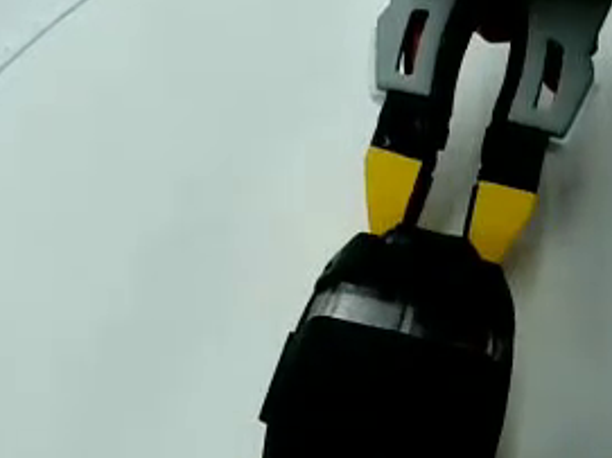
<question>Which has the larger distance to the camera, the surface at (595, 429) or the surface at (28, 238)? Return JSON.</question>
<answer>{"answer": "surface at (28, 238)"}</answer>
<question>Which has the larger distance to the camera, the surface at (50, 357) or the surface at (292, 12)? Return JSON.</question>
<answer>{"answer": "surface at (292, 12)"}</answer>
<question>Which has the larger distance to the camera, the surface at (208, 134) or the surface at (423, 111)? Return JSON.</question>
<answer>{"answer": "surface at (208, 134)"}</answer>
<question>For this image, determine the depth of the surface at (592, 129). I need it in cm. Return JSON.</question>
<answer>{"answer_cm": 24.3}</answer>
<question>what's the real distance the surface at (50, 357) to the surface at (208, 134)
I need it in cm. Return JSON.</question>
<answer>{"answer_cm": 14.5}</answer>
